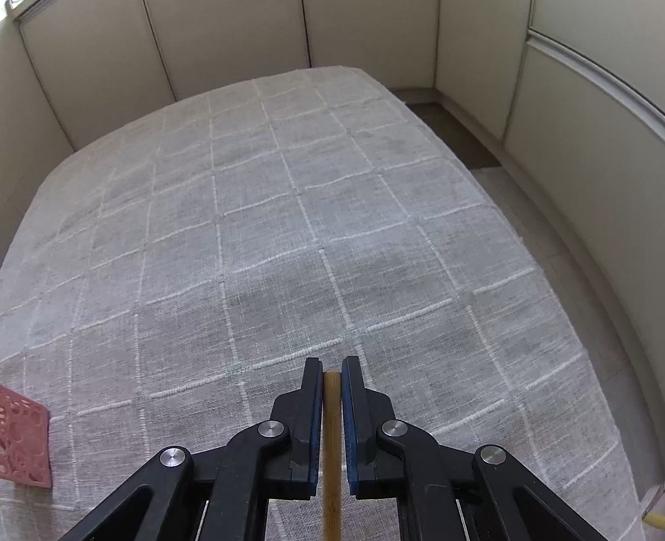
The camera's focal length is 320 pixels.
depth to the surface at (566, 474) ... 11 centimeters.
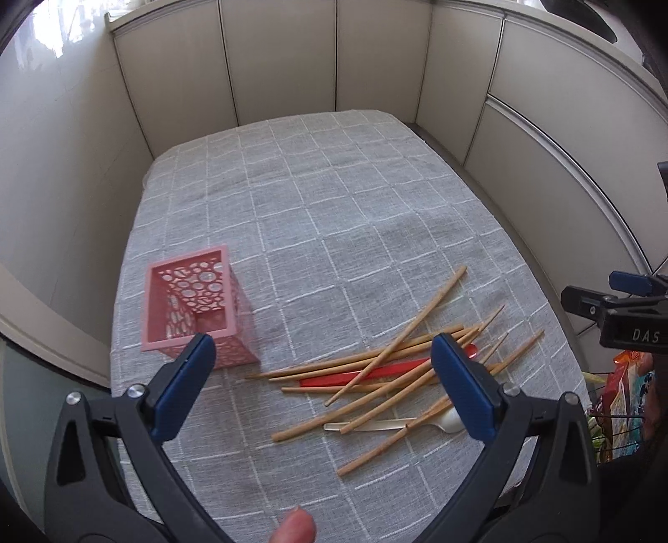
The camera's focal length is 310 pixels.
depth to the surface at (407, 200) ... 36 centimeters.
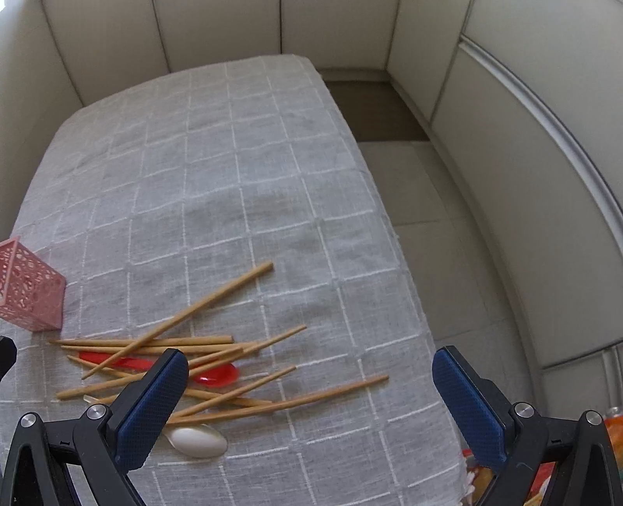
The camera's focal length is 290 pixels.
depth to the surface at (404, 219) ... 70 centimeters.
